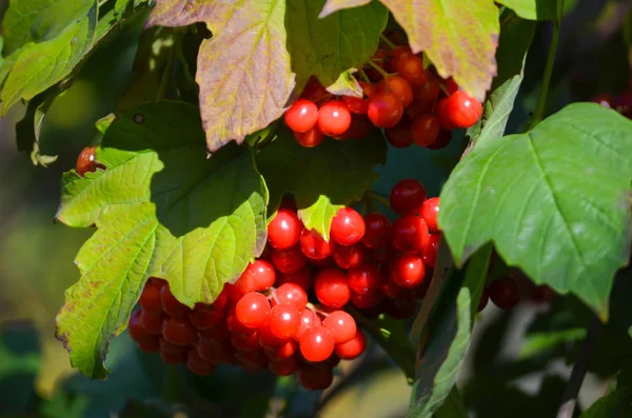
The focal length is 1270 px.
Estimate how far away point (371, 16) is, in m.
0.30
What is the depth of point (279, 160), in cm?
33.3
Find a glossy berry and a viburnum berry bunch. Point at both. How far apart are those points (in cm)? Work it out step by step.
Glossy berry: pixel (284, 230), depth ≈ 33.0 cm
Viburnum berry bunch: pixel (386, 105), depth ≈ 31.1 cm
Difference in the image plane ≈ 4.0 cm
Depth difference = 33.0 - 31.1 = 1.9 cm
Distance = √(difference in the image plane² + depth difference²) = √(4.0² + 1.9²) = 4.4 cm
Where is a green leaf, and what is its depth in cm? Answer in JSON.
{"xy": [156, 223], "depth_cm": 33.4}
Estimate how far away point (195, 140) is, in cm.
34.3
